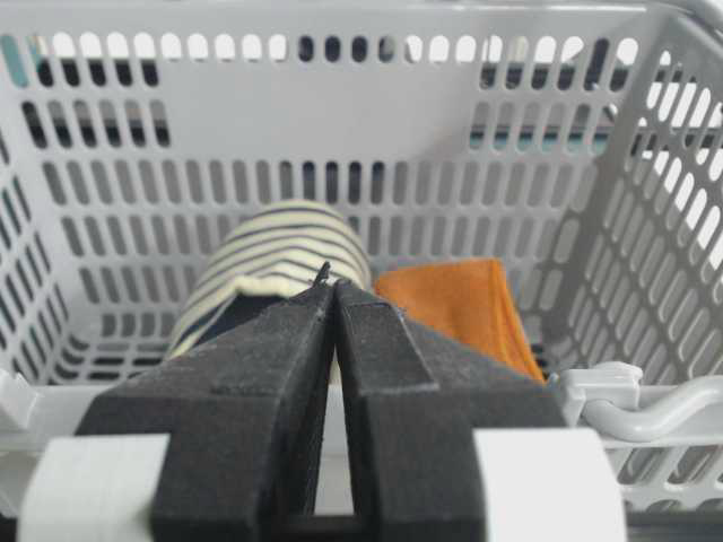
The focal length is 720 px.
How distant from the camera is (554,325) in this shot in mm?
556

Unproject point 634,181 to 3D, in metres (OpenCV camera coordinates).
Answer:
(0.183, -0.055, 0.461)

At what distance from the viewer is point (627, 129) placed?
1.529ft

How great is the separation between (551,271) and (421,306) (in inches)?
6.86

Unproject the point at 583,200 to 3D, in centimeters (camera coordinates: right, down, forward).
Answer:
(17.1, -4.8, 52.4)

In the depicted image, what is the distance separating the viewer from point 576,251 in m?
0.542

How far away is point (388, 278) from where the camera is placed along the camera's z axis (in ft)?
1.480

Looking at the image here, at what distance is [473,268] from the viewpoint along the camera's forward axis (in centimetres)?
44.0

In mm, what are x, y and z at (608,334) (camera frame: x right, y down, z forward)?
(176, 47, 487)

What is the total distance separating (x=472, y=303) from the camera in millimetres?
417

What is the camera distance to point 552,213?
526mm

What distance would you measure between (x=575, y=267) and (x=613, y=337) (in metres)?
0.083

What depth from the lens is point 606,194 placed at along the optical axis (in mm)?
502

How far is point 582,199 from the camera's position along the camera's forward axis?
0.524 m
